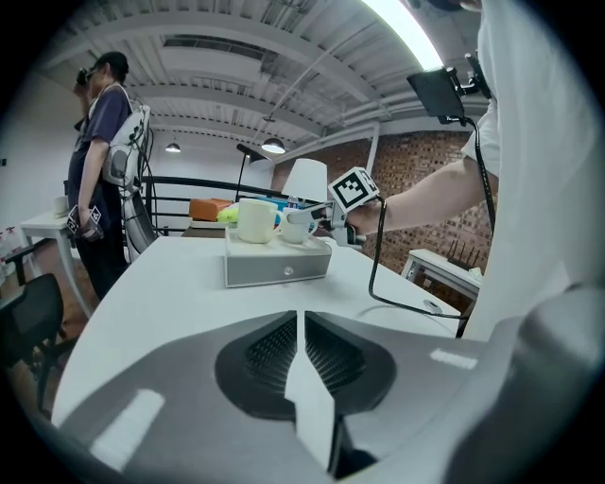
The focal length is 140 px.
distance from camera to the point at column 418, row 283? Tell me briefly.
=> The camera is separated from the point at column 418, row 283 by 150.1 centimeters.
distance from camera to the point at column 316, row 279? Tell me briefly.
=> The camera is separated from the point at column 316, row 279 by 35.3 centimeters.
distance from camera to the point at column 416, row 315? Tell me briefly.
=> The camera is separated from the point at column 416, row 315 by 26.7 centimeters.
